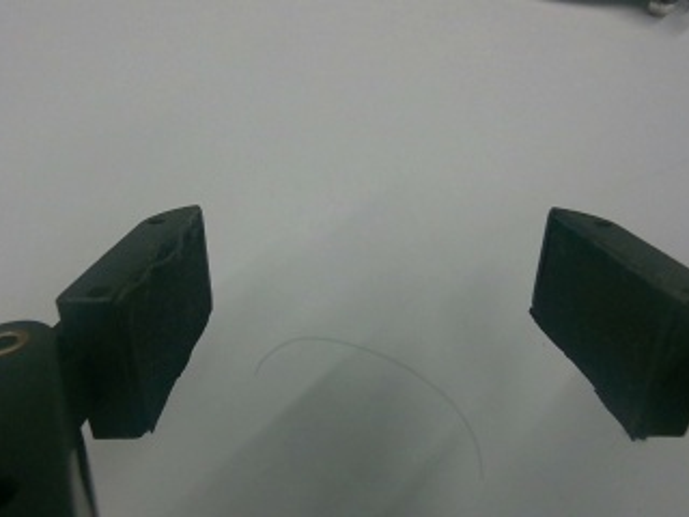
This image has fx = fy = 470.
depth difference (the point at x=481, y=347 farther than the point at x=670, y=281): 5.8 cm.
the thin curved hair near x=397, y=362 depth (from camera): 13.1 cm.
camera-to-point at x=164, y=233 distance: 9.2 cm.
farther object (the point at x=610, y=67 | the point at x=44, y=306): The point at x=610, y=67.
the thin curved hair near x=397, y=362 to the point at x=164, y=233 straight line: 7.2 cm.
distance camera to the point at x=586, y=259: 8.9 cm.
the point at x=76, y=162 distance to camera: 18.4 cm.
